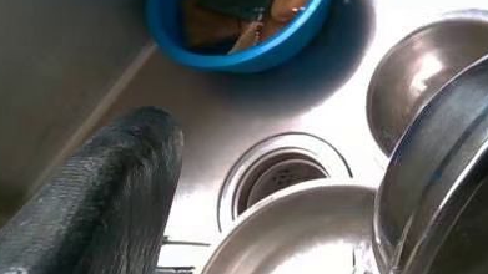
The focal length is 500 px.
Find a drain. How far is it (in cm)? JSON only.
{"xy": [286, 161], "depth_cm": 36.7}
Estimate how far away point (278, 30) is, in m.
0.38
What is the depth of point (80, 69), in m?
0.41
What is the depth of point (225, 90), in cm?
40.8
